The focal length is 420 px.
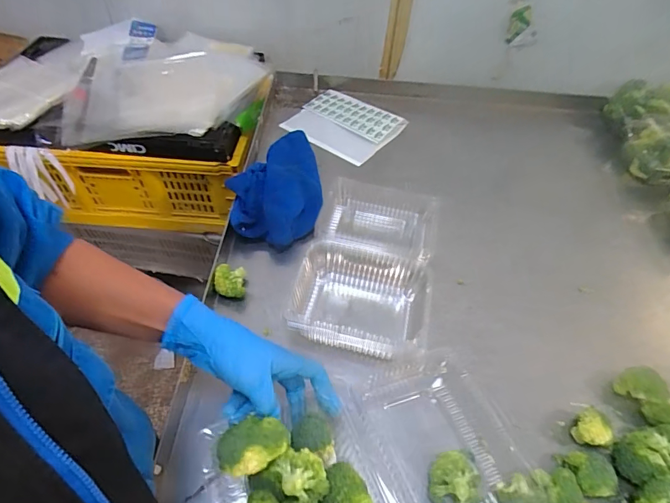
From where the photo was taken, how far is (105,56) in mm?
980

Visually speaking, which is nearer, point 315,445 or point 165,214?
point 315,445

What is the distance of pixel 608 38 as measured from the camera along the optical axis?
0.968m

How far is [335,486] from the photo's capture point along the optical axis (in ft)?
1.199

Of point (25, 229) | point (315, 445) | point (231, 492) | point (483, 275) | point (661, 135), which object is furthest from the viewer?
point (661, 135)

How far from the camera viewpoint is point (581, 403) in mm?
531

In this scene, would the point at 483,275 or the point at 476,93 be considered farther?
the point at 476,93

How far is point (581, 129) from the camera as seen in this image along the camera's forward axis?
0.973 meters

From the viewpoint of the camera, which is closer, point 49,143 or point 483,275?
point 483,275

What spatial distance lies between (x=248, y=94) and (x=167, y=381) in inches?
37.32

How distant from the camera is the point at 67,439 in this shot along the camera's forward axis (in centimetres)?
22.6

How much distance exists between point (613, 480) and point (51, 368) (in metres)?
0.521

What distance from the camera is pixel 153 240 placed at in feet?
3.771

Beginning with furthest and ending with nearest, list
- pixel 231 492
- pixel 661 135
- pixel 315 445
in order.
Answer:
pixel 661 135, pixel 231 492, pixel 315 445

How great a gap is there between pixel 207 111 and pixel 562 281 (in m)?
0.744

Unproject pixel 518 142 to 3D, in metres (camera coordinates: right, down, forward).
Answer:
(0.425, -0.254, 0.971)

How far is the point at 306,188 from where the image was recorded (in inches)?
26.71

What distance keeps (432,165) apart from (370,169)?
0.463 ft

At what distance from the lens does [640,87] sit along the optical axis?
900mm

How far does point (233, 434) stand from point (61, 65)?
3.399 feet

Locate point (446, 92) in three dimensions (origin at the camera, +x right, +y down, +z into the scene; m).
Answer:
(0.269, -0.384, 1.007)

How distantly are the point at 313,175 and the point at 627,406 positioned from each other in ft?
1.785

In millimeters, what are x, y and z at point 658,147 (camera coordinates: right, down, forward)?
(606, -195, 784)
